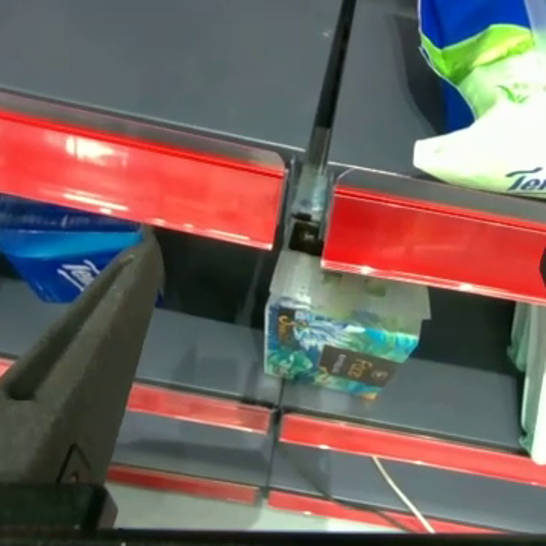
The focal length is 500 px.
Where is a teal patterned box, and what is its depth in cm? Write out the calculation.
Location: (345, 319)
Edges: (267, 308), (413, 349)
Size in pixels = sqrt((413 - 267)**2 + (349 - 308)**2) = 152 px
Real size ~ 13.5 cm
Distance = focal length * real size / size in pixels = 500 * 13.5 / 152 = 44.4 cm
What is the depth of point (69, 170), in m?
0.227
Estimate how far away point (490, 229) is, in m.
0.224
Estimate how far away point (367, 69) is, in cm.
25.9
